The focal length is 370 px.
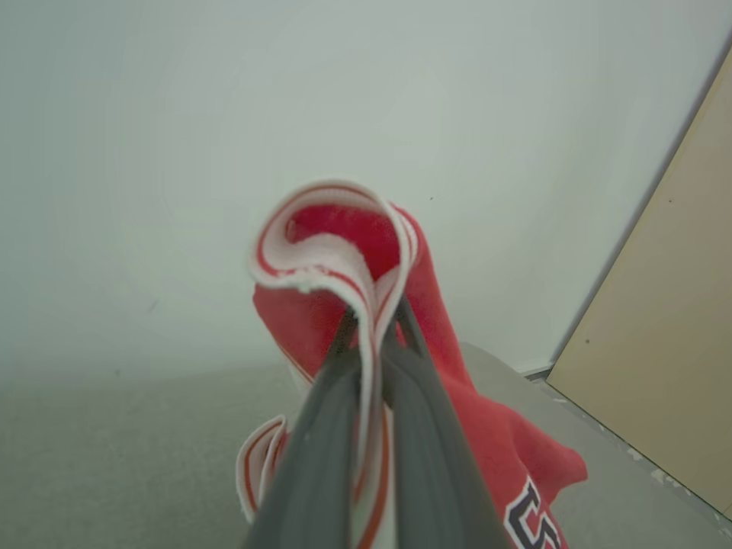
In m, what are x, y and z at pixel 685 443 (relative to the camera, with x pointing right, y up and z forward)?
(0.771, -0.406, 0.836)

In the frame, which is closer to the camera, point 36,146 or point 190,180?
point 36,146

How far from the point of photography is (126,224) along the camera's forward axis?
0.39 metres

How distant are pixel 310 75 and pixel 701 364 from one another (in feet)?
3.36

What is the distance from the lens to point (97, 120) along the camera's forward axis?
344 mm

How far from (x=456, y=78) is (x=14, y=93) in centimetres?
48.4

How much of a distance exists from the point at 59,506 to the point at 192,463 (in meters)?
0.09

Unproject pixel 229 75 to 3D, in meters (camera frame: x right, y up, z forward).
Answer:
(-0.142, 0.207, 0.392)

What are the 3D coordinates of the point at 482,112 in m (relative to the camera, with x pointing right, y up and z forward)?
(0.176, 0.245, 0.566)

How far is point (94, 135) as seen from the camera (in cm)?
34.7

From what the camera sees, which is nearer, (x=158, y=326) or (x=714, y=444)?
(x=158, y=326)

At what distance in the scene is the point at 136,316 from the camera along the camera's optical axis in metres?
0.42

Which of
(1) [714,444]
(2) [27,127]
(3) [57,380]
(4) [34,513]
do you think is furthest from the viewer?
(1) [714,444]

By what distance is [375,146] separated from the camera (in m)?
0.49

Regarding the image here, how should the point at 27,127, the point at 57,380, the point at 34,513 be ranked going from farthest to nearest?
the point at 57,380 > the point at 27,127 > the point at 34,513

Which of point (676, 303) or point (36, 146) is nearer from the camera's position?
point (36, 146)

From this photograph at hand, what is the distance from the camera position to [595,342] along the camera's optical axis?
1006 mm

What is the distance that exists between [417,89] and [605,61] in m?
0.42

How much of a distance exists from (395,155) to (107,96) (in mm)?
328

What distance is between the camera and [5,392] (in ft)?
1.21

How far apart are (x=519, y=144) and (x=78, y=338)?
68.9 cm

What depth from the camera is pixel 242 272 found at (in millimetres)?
479

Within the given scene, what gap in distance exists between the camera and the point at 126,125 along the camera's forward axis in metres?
0.36
